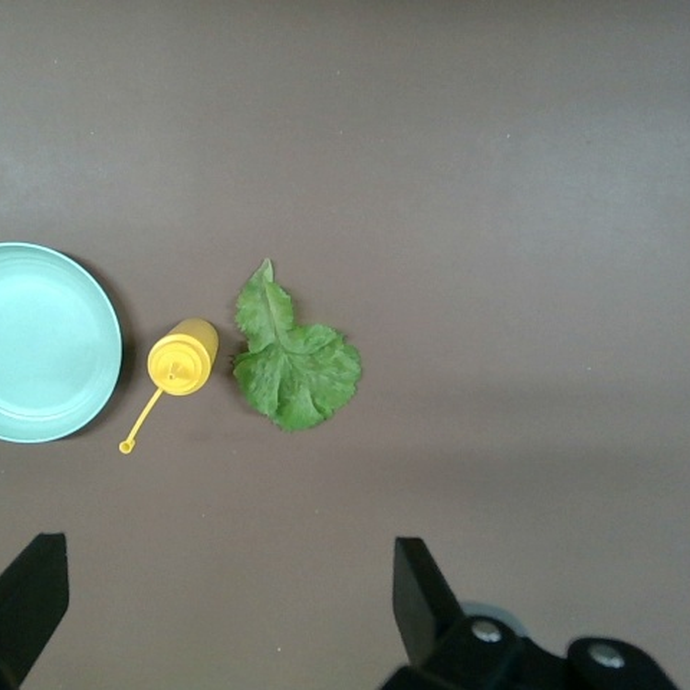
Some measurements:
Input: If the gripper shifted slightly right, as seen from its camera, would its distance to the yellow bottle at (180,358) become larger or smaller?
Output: Larger
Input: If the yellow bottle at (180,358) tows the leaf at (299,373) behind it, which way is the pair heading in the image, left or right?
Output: Left
